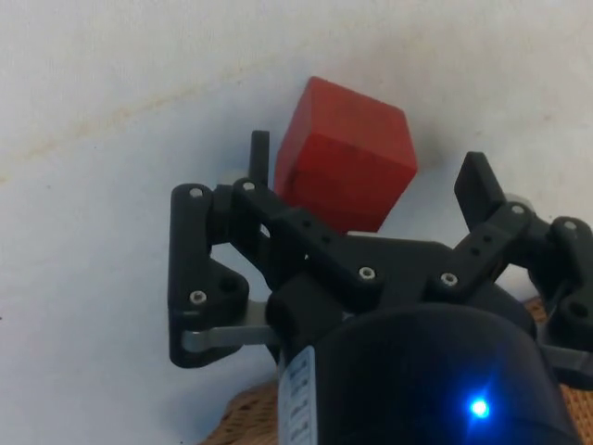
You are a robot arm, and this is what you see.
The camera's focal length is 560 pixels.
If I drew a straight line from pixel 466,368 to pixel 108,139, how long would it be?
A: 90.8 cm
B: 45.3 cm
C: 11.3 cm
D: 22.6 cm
D
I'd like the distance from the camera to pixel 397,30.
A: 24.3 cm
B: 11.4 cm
A
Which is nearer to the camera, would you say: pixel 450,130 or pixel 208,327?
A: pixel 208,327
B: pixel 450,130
A
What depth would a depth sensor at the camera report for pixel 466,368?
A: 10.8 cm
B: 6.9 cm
A
